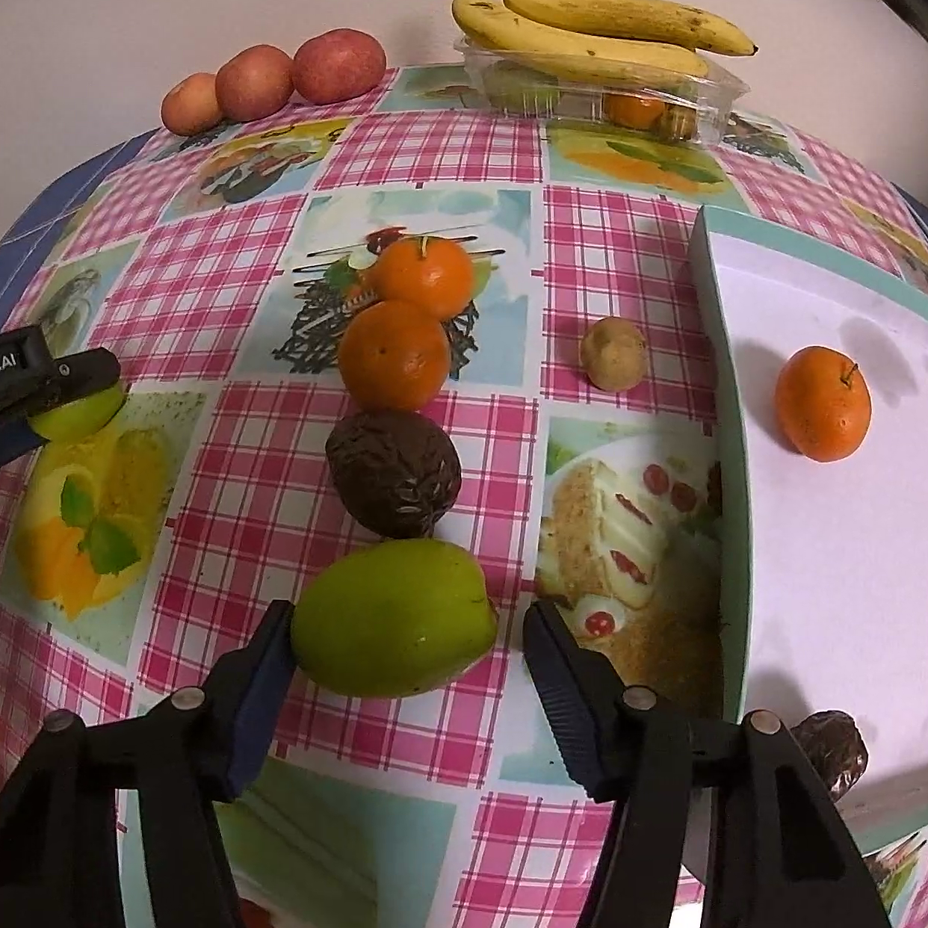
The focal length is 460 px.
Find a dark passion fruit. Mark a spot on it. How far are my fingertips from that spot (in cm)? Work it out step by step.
Where the fingertips would meet: pixel (411, 617), depth ≈ 12.9 cm
Dark passion fruit: pixel (394, 474), depth ≈ 12.0 cm
Forward = object depth - fingertip depth = 12.0 - 12.9 = -0.9 cm
Right of the fingertips ≈ -0.5 cm
Down from the fingertips ≈ -4.1 cm
Straight-line distance = sqrt(forward^2 + right^2 + down^2) = sqrt((-0.9)^2 + (-0.5)^2 + (-4.1)^2) = 4.2 cm
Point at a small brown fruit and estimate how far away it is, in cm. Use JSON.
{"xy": [614, 353], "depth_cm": 12.9}
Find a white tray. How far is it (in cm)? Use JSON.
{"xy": [721, 457], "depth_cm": 12.2}
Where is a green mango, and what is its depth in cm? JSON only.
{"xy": [394, 618], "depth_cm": 9.8}
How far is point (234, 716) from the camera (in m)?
0.07
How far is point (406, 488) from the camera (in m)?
0.12
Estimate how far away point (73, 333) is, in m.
0.22
